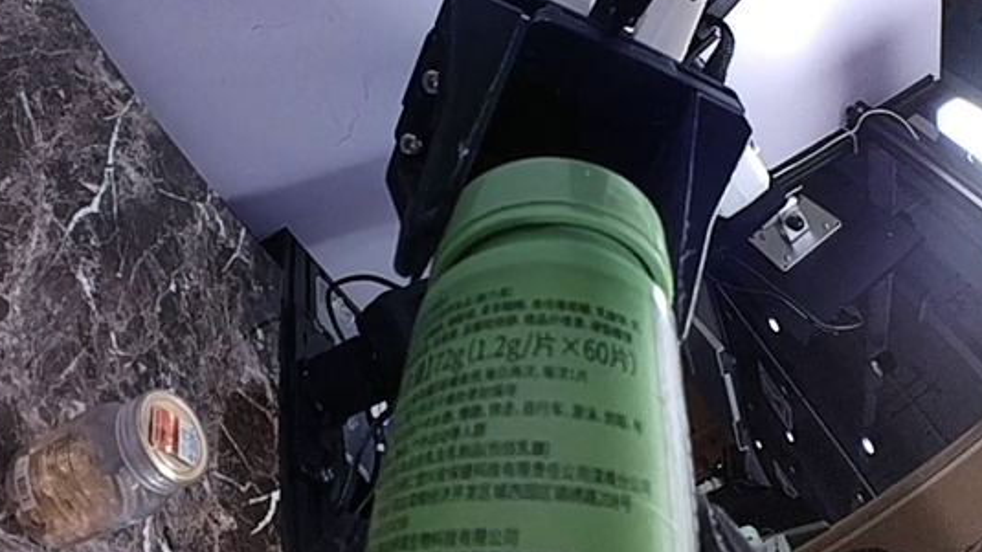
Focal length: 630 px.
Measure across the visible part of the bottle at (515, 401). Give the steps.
Actual size ≈ 4.2 cm
Edges: (399, 401), (683, 401)
Size in pixels = 683 - 399 = 284 px
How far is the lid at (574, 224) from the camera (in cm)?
11.5
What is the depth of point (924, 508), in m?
1.93
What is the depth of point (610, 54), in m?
0.17
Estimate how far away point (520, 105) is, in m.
0.18
